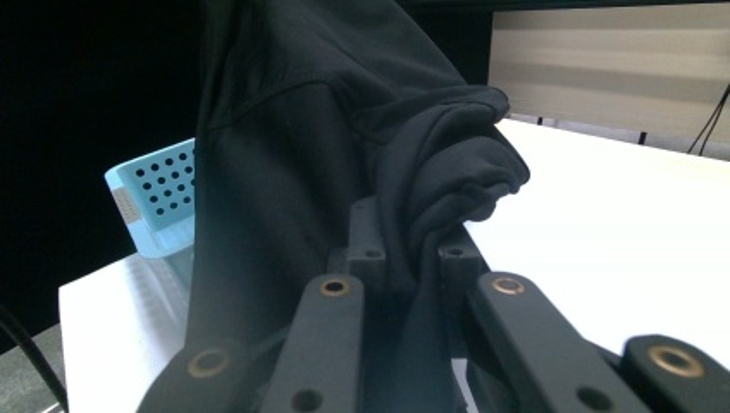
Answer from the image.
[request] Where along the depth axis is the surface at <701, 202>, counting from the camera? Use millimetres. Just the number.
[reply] 318
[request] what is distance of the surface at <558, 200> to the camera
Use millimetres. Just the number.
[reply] 352
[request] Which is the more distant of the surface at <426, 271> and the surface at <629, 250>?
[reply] surface at <629, 250>
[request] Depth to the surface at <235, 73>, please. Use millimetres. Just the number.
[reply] 185
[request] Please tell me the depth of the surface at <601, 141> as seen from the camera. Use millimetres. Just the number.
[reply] 470
